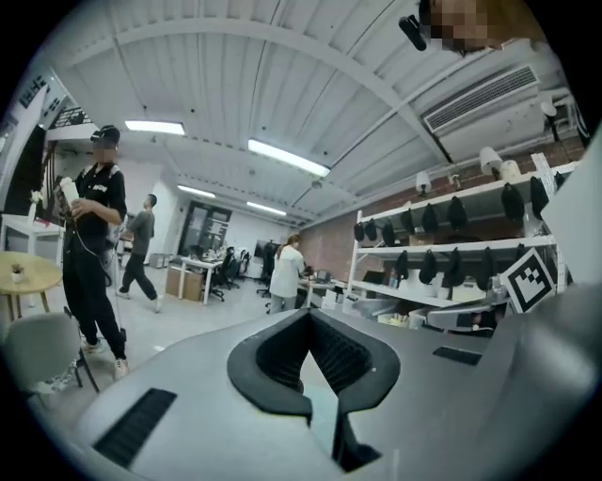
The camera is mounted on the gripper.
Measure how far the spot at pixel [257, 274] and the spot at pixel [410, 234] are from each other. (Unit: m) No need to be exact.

5.0 m

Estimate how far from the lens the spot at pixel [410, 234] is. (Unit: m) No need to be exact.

1.1 m

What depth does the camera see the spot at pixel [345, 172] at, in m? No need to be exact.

2.4 m

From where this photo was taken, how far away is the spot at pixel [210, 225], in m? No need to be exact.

4.5 m

